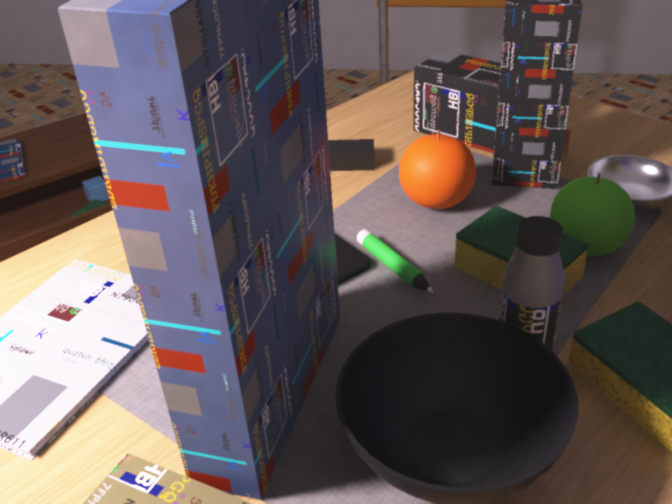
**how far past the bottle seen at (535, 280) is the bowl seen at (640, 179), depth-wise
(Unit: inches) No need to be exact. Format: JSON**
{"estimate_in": 11}

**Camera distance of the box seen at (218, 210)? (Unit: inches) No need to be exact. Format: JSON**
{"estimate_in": 14}

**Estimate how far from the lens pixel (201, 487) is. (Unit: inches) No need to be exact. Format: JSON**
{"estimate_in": 19}

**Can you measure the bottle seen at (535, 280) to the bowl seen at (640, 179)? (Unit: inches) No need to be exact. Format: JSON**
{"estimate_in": 14}

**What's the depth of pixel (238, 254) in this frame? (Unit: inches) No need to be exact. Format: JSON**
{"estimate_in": 15}

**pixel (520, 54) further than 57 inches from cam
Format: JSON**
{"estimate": false}

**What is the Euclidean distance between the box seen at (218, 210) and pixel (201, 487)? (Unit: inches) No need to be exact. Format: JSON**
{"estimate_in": 8}

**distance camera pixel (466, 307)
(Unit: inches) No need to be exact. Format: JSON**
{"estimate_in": 25}

